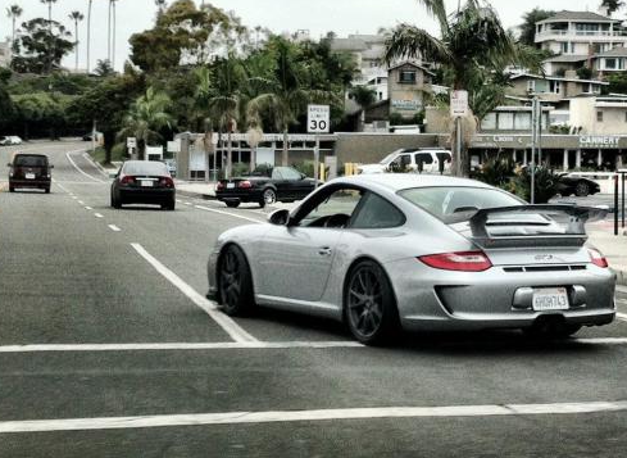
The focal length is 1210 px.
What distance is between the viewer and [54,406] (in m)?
7.46

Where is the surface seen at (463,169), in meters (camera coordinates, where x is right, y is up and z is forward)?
(3.86, 1.52, 31.17)

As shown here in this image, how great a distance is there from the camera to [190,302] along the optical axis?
1319cm

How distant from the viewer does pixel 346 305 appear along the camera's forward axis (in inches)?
403

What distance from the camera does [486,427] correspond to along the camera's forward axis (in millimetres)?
6874

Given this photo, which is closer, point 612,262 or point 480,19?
point 612,262

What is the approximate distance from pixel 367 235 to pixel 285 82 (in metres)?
52.5

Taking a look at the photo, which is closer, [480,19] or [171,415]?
[171,415]

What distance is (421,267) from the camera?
31.2 ft

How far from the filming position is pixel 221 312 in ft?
39.9

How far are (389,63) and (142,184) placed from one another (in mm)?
9709

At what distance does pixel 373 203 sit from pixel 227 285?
2.18 m

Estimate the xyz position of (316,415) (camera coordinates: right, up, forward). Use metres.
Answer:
(0.02, -1.10, 7.16)

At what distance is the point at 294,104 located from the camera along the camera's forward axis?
62.1 meters

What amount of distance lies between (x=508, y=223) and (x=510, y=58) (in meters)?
22.9

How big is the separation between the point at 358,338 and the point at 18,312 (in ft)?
12.9

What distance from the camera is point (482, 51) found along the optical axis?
104 feet

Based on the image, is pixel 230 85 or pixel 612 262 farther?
pixel 230 85

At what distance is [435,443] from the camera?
21.2 ft

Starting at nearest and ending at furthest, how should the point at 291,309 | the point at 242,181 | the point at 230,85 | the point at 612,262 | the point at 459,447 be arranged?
1. the point at 459,447
2. the point at 291,309
3. the point at 612,262
4. the point at 242,181
5. the point at 230,85

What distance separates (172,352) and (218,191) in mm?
32381

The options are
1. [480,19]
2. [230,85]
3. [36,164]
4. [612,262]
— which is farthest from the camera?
[230,85]

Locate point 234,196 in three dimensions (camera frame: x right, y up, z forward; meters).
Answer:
(-2.76, 1.11, 42.04)
